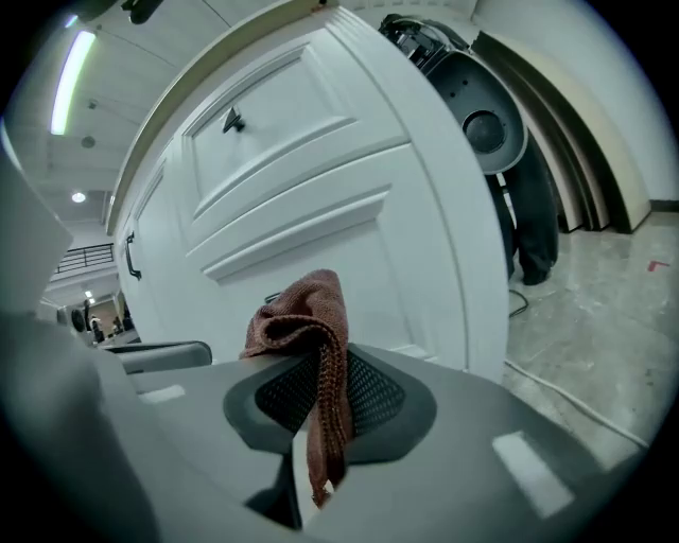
At which pixel can you see the cloth, and how far away, in mm?
(309, 319), 93 millimetres

Let me know the depth of the point at (195, 308).
188 millimetres.

